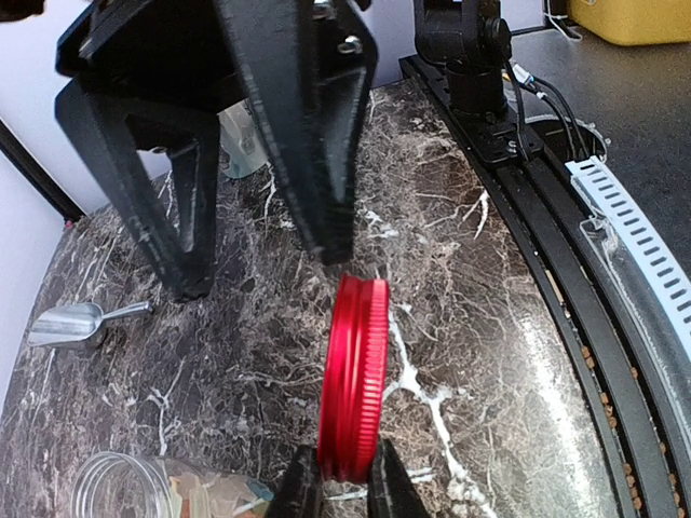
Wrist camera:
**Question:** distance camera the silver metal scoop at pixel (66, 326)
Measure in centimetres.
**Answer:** 34.0 centimeters

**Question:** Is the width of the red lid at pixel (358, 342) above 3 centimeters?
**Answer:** no

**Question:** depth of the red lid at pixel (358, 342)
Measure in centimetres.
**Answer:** 8.0 centimeters

